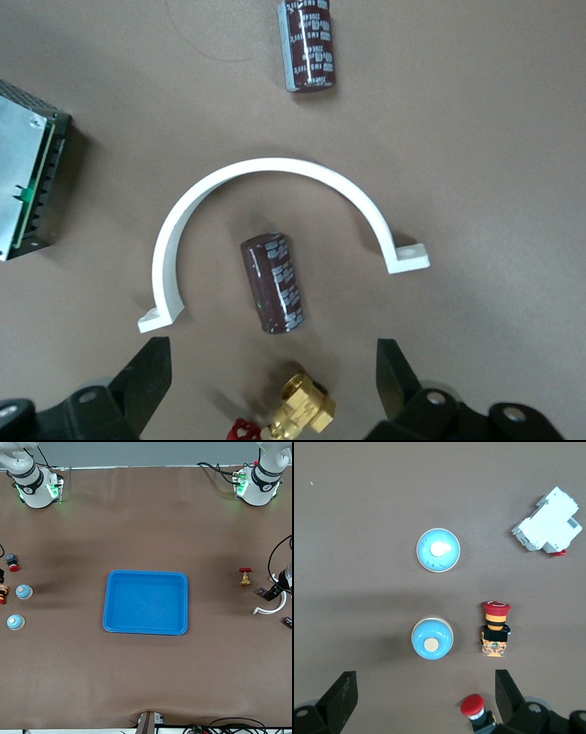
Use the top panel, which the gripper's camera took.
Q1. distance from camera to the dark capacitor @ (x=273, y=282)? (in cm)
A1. The depth is 22.3 cm.

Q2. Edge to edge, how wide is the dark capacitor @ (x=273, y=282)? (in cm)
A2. I'd say 2.9 cm.

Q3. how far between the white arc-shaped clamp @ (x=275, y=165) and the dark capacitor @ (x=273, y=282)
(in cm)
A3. Straight line: 7.3 cm.

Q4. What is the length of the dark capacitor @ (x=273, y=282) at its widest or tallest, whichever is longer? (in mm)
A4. My estimate is 64 mm.

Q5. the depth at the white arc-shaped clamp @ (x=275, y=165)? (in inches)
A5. It's 8.4 in away.

